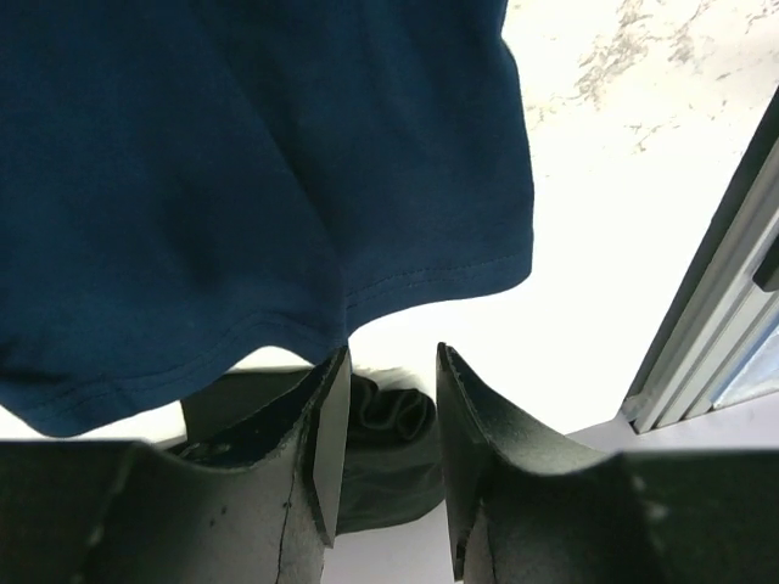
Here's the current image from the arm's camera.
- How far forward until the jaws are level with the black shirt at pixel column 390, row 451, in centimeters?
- 1.4cm
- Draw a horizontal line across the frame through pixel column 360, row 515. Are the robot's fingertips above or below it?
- above
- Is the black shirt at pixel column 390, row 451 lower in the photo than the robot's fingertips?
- yes
